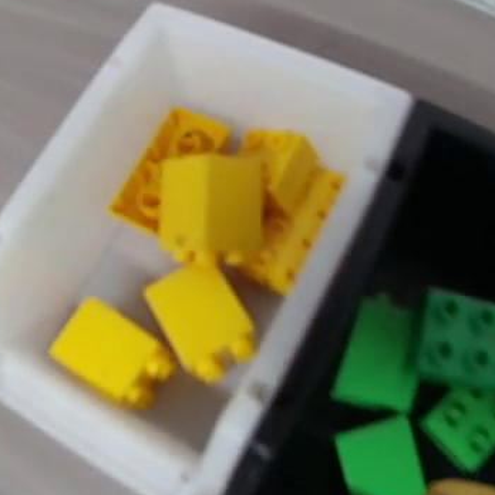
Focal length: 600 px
> Which side of the green studded brick at x=376, y=373, left or right as the camera sees it, would you poke so that it slides farther from the yellow lego at x=98, y=343?
(A) right (B) left
B
> Which side of centre, right or left, is the only one the green studded brick at x=376, y=373 is present in?
(A) right (B) left
A
